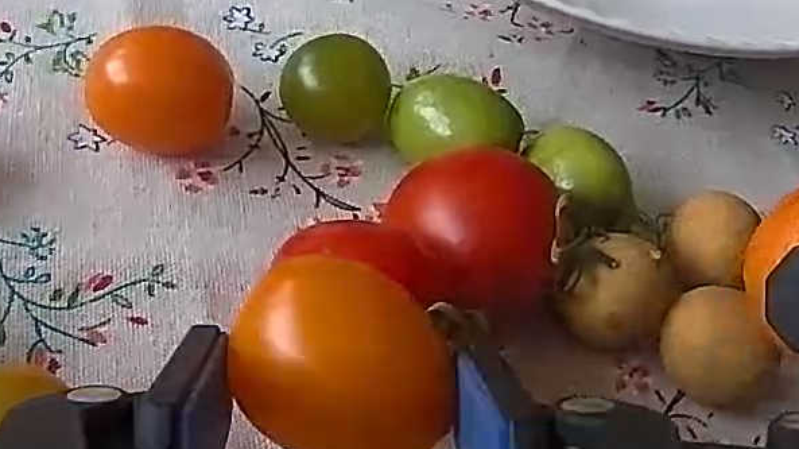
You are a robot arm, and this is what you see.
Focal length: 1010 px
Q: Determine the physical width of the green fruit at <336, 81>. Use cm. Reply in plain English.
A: To grasp the green fruit at <336, 81>, the gripper must open about 2.8 cm.
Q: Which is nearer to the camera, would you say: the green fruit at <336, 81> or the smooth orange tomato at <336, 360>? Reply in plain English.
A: For the green fruit at <336, 81> versus the smooth orange tomato at <336, 360>, closer to the camera is the smooth orange tomato.
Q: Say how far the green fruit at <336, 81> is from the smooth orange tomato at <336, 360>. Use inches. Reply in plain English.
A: Straight-line distance, the green fruit at <336, 81> to the smooth orange tomato at <336, 360>: 4.5 in.
